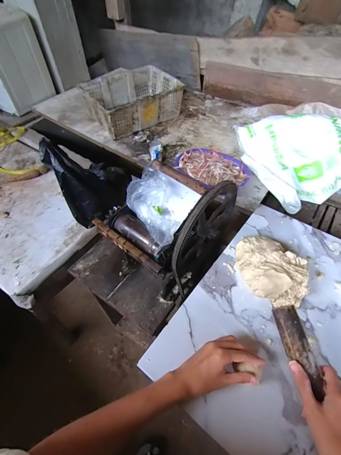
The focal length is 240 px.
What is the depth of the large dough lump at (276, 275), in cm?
50.1
